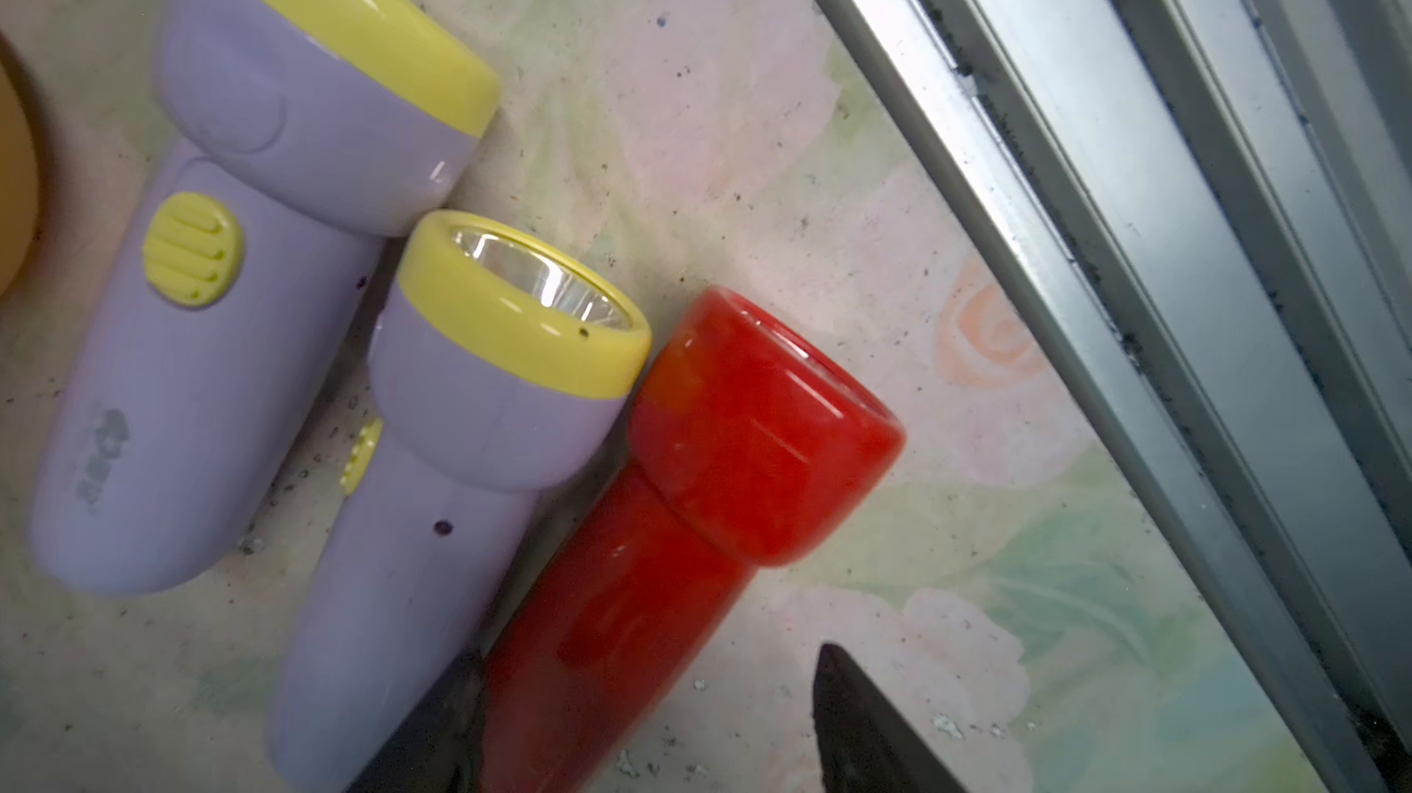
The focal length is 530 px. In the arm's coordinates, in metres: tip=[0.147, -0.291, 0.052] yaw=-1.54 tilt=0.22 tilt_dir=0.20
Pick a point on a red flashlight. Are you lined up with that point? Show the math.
Red flashlight: pixel (764, 443)
Where the gripper would land: (650, 641)
Error right in the image ≈ 0.019 m
Error up in the image ≈ 0.038 m
Image right, in the arm's axes = (cos(yaw), sin(yaw)) = (cos(-1.54), sin(-1.54)) = (0.031, -1.000)
Image up, in the arm's axes = (-sin(yaw), cos(yaw)) = (1.000, 0.031)
Move = error right × image right + error up × image up = 0.019 × (0.031, -1.000) + 0.038 × (1.000, 0.031) = (0.039, -0.018) m
Goal = tip + move = (0.147, -0.291) + (0.039, -0.018) = (0.186, -0.309) m
Length of the move = √(0.039² + (-0.018)²) = 0.043 m
Lined up (within 0.02 m)? 0.043 ≥ 0.02, so no
